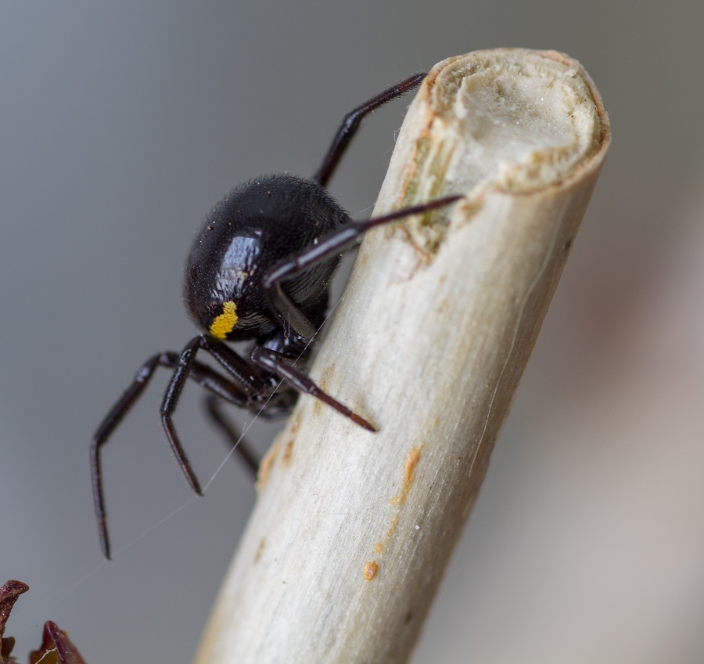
1. Check the length of the black spider. Answer in a sentence.
Measured along its longest side, the black spider is about 2.0 centimetres.
2. Find the distance between the black spider and the camera. Answer in a sentence.
The camera depth at the black spider is 3.9 centimetres.
